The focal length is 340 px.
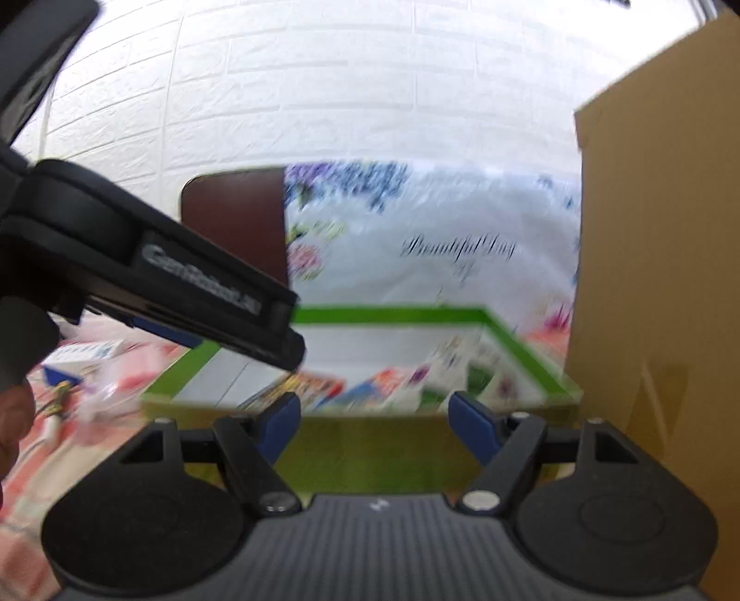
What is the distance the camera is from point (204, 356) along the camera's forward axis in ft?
0.907

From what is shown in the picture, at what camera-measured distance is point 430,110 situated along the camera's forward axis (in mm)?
439

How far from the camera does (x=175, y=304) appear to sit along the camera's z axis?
0.226ft

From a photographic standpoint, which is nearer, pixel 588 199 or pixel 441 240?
pixel 588 199

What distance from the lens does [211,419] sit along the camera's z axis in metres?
0.177

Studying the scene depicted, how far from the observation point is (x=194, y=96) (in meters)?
0.396

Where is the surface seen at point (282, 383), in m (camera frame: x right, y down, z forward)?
(-0.089, 0.059, 0.303)

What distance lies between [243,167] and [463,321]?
0.371 metres

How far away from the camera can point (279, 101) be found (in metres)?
0.416

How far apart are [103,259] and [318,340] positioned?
1.074ft

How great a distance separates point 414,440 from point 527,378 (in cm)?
11.5

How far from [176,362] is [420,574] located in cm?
24.9

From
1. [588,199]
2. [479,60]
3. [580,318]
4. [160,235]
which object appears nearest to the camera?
[160,235]

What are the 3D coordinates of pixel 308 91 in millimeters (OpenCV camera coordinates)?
(-103, -334, 416)

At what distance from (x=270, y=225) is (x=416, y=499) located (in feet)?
1.461

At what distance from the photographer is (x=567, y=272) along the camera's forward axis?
491mm

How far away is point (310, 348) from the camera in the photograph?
15.00 inches

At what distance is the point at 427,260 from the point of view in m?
0.469

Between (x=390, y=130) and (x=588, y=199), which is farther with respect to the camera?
(x=390, y=130)

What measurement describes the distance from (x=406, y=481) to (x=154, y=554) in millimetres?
176

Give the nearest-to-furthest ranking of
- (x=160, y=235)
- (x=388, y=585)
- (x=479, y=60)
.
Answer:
(x=388, y=585) < (x=160, y=235) < (x=479, y=60)

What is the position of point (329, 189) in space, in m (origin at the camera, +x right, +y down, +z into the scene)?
(-0.066, -0.173, 0.435)

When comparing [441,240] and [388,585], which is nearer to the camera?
[388,585]
